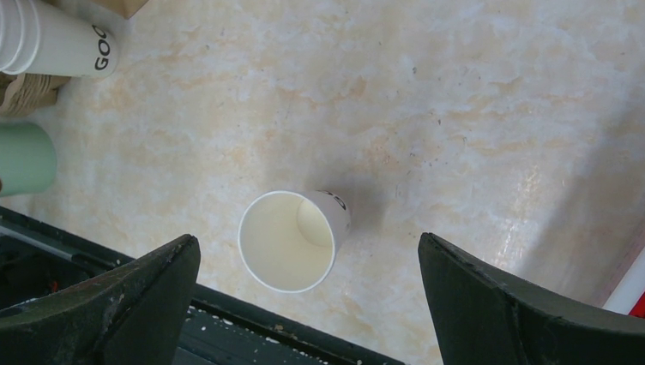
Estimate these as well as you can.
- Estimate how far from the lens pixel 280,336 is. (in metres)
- 0.454 m
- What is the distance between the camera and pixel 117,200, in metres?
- 0.505 m
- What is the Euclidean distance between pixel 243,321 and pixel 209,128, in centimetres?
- 24.7 cm
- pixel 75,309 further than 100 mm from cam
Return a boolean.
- False
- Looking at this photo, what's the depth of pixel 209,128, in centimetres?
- 44.7 cm
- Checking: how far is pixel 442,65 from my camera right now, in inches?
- 14.2 in
